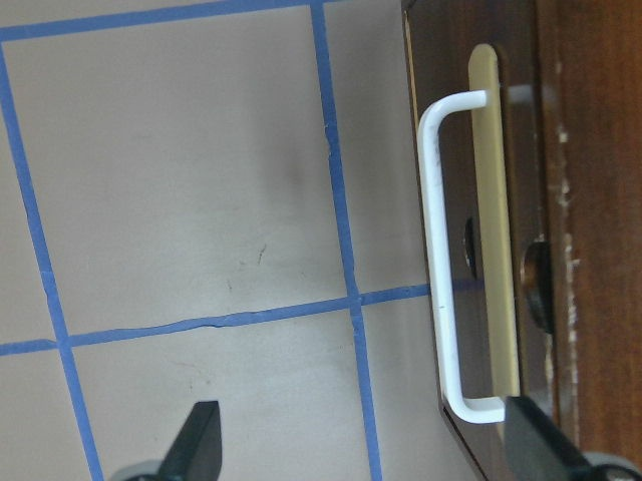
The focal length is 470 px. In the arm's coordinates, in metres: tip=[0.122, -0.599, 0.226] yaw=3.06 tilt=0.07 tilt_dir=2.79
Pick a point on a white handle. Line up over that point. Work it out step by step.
White handle: pixel (485, 410)
Going straight down, the gripper lands at: (323, 275)
Offset right in the image ≈ 0.072 m
Offset up in the image ≈ -0.039 m
Image right, in the arm's axes = (cos(yaw), sin(yaw)) = (cos(3.06), sin(3.06)) = (-0.997, 0.082)
Image up, in the arm's axes = (-sin(yaw), cos(yaw)) = (-0.082, -0.997)
Move = offset right · image right + offset up · image up = 0.072 · (-0.997, 0.082) + (-0.039) · (-0.082, -0.997) = (-0.069, 0.045) m
Target = tip + move = (0.122, -0.599) + (-0.069, 0.045) = (0.053, -0.554) m
Length of the move = √((-0.069)² + 0.045²) = 0.082 m
Lined up before the move (within 0.02 m)? 0.082 ≥ 0.02, so no
